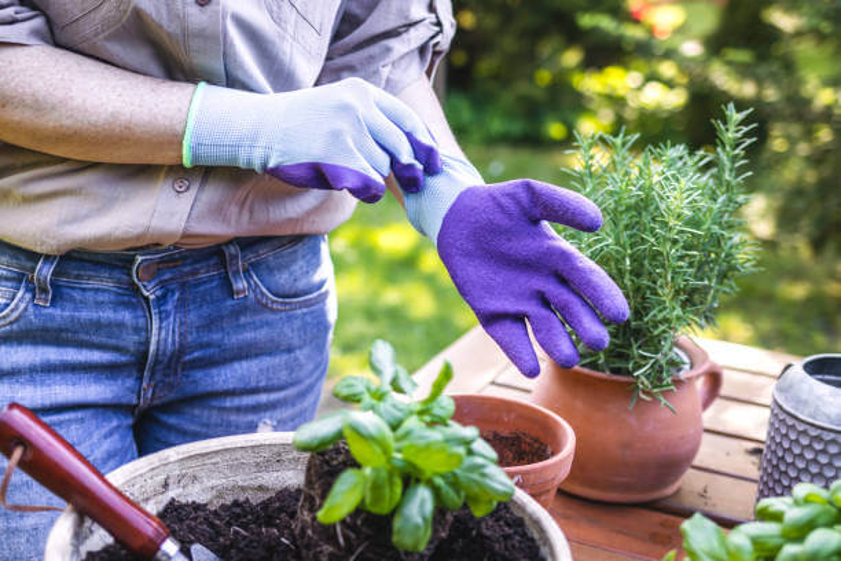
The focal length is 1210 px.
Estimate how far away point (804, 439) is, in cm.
93.9
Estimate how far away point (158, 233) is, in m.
1.008
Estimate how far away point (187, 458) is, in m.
0.847
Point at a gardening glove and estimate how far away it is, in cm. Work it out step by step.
Position in the image: (312, 136)
Edges: (188, 123), (436, 150)
Size in the image = sqrt((436 - 188)^2 + (150 - 123)^2) = 249 px
Actual size: about 20.1 cm
Depth = focal length * actual size / size in the image = 1210 * 20.1 / 249 = 97.7 cm
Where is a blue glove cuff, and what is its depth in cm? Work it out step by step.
Position in the image: (439, 195)
Edges: (414, 226), (467, 162)
Size in the image = sqrt((467 - 414)^2 + (226 - 162)^2) = 83 px
Actual size: about 7.1 cm
Depth = focal length * actual size / size in the image = 1210 * 7.1 / 83 = 103.5 cm
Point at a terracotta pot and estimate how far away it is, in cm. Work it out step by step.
Position in the image: (627, 432)
Edges: (577, 437), (718, 395)
Size in the image = sqrt((718 - 577)^2 + (437 - 395)^2) = 147 px
Actual size: about 12.6 cm
Depth = focal length * actual size / size in the image = 1210 * 12.6 / 147 = 103.7 cm
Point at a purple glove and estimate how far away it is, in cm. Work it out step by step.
Position in the image: (520, 261)
Edges: (440, 176), (599, 349)
Size in the image = sqrt((599 - 440)^2 + (349 - 176)^2) = 235 px
Actual size: about 19.2 cm
Depth = focal length * actual size / size in the image = 1210 * 19.2 / 235 = 98.9 cm
